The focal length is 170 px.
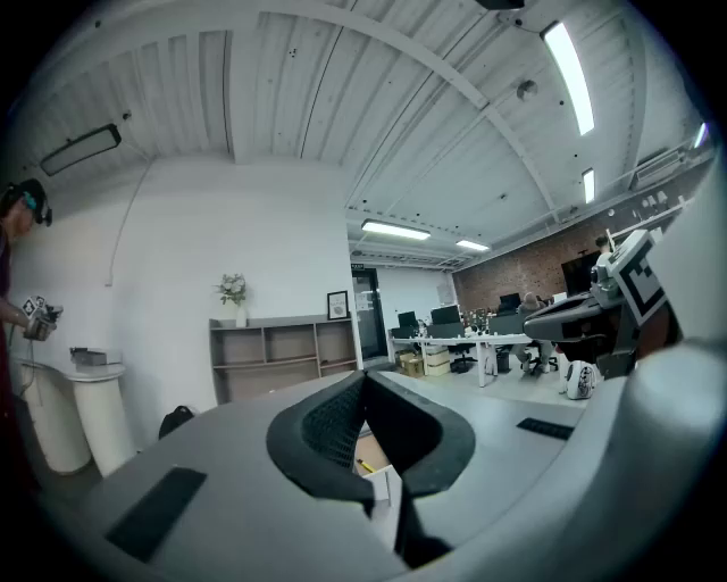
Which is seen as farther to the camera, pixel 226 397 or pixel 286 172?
pixel 286 172

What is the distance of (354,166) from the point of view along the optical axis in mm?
1754

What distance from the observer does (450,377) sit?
9.368ft

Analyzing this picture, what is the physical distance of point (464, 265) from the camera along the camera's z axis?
5298 millimetres

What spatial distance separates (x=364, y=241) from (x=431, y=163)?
1.871 meters

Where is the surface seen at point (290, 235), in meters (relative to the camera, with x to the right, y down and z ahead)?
(-0.567, -0.407, 1.246)

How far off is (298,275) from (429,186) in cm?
222.6

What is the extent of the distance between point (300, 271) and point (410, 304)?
4.192 metres

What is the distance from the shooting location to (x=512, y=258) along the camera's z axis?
4.079 m

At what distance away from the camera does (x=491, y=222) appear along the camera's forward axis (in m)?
3.241

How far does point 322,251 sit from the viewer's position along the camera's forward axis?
1.334m

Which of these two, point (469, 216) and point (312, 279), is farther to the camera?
point (469, 216)

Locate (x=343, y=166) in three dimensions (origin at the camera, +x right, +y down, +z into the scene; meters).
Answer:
(-0.224, -1.392, 1.719)

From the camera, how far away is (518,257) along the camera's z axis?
3930 millimetres

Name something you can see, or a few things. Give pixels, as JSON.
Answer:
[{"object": "drawer", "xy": [372, 451]}]

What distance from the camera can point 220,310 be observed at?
924 mm

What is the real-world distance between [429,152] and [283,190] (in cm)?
166.9

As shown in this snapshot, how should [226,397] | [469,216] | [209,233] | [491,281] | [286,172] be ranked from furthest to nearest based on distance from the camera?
1. [491,281]
2. [469,216]
3. [286,172]
4. [209,233]
5. [226,397]
